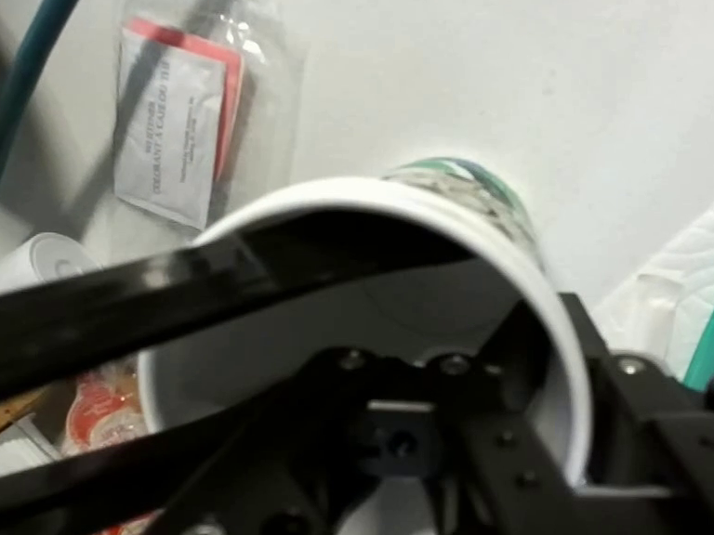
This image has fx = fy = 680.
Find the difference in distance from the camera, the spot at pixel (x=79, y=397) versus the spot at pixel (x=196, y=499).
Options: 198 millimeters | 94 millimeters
198 millimeters
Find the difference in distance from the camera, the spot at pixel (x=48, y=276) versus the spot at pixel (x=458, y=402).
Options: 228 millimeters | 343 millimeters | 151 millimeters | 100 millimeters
151 millimeters
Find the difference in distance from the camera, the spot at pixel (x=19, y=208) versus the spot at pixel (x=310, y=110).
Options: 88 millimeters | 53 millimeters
53 millimeters
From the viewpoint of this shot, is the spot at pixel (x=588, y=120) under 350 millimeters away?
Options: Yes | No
Yes
